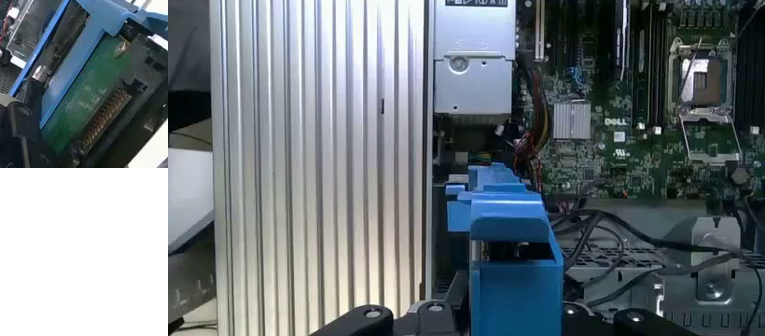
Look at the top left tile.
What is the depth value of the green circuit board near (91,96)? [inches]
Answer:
about 4.7 in
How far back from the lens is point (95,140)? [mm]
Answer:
about 110 mm
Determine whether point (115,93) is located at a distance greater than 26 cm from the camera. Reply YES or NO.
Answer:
NO
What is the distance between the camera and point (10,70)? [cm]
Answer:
about 40.6 cm
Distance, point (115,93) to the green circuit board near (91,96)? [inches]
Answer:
about 0.5 in
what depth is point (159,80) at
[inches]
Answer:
about 4.0 in
